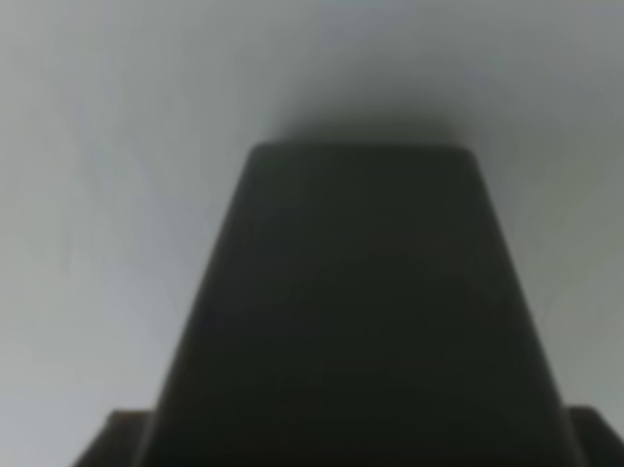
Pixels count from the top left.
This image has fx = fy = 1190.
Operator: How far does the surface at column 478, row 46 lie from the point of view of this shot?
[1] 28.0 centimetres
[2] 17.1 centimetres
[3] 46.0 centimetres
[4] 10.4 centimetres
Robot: [2] 17.1 centimetres
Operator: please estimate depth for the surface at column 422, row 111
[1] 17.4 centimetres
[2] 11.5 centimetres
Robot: [1] 17.4 centimetres
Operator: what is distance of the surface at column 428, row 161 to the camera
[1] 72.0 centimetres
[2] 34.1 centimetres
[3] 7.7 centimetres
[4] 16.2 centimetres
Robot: [4] 16.2 centimetres
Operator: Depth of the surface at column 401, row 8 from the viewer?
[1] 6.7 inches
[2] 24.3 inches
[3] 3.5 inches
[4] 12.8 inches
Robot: [1] 6.7 inches
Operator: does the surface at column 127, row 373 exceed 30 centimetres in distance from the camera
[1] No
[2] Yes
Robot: [1] No
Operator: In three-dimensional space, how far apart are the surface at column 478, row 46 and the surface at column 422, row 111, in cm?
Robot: 1.2 centimetres
